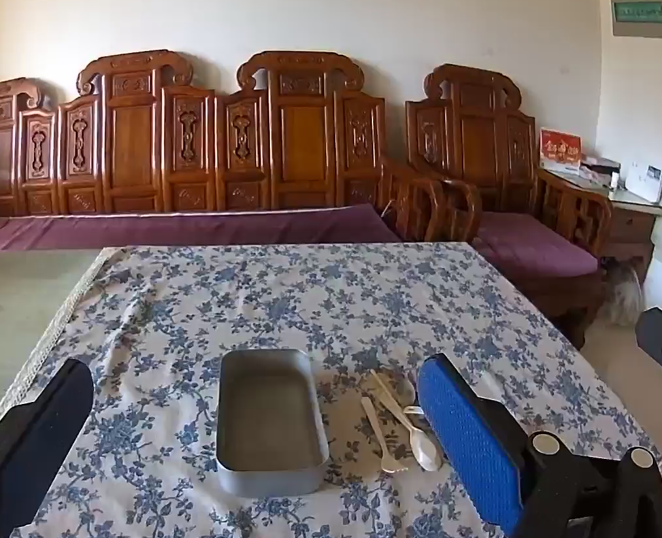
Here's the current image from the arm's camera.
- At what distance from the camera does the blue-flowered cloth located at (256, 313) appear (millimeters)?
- about 733 mm
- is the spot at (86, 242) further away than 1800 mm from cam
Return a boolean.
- false
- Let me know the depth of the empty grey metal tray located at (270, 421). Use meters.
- about 0.503 m
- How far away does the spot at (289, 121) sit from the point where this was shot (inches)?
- about 60.8 in
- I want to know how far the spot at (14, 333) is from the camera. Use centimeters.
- about 56.7 cm
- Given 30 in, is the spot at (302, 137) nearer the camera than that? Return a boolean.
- false
